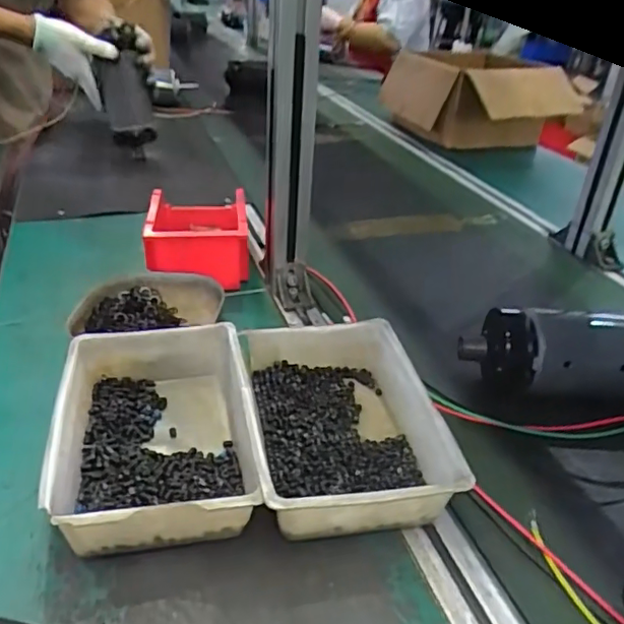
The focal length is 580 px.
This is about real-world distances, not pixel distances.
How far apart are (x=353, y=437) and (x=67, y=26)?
2.797ft

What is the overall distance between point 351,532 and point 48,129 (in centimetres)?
92.8

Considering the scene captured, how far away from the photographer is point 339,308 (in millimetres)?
660

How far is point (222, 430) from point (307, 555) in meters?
0.13

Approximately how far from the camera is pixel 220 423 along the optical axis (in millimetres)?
490

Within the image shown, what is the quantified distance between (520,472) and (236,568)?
24.0cm

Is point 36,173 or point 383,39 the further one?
point 383,39

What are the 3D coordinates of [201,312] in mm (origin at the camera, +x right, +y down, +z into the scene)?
(-121, 1, 639)

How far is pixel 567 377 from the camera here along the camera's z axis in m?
0.51

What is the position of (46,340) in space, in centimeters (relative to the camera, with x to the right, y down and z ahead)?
(-26.0, 2.8, 57.2)

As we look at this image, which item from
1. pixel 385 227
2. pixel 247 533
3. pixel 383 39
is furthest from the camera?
pixel 383 39

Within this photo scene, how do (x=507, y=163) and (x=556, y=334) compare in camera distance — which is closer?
(x=556, y=334)

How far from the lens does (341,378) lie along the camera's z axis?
548mm

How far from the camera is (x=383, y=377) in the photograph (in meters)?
0.54

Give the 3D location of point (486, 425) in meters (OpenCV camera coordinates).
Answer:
(0.149, 0.097, 0.499)

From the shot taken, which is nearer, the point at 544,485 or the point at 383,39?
the point at 544,485

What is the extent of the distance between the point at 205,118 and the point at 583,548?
3.752 feet

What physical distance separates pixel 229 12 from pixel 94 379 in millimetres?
2416

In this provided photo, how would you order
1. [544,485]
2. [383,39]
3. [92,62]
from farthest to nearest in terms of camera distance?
[383,39] → [92,62] → [544,485]

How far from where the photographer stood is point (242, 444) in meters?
0.46

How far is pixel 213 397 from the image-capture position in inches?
20.23

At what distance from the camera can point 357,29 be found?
68.82 inches

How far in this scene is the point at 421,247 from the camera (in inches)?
31.82
